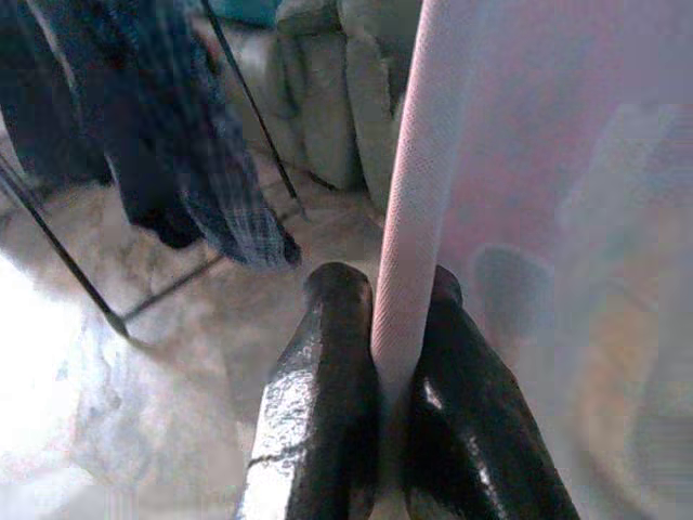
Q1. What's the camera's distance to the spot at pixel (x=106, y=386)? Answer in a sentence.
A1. The z-distance from the camera to the spot at pixel (x=106, y=386) is 840 mm.

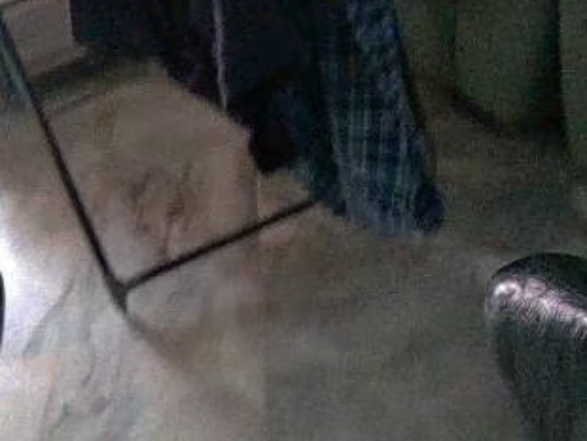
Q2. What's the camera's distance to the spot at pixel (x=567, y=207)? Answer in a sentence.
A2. The z-distance from the camera to the spot at pixel (x=567, y=207) is 1065 mm.

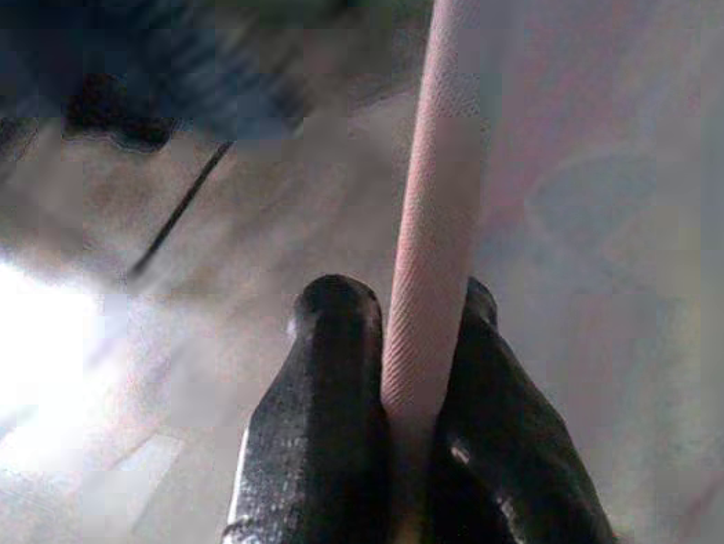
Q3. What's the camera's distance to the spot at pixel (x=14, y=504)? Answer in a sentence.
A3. The z-distance from the camera to the spot at pixel (x=14, y=504) is 871 mm.

